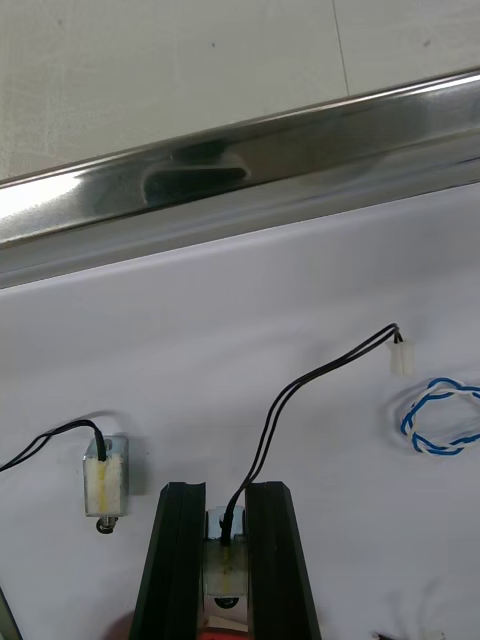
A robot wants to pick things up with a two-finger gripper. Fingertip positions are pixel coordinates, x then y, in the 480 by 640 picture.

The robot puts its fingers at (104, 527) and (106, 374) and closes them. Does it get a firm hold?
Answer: No

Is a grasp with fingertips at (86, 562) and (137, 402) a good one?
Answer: No

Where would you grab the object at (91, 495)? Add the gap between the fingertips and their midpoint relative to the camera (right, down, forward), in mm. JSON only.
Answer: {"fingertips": [[50, 463], [165, 460]], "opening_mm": 34, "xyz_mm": [-37, 46, 117]}

